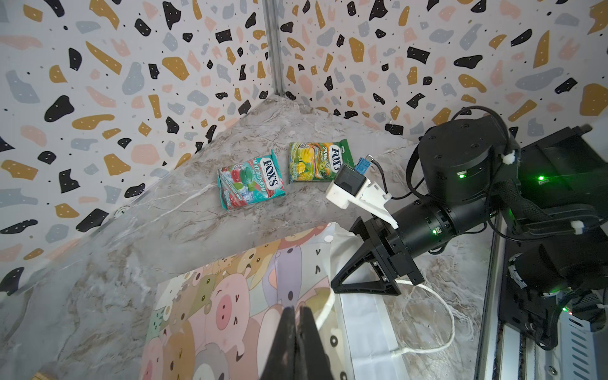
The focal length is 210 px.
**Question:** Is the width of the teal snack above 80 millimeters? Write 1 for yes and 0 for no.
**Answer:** 1

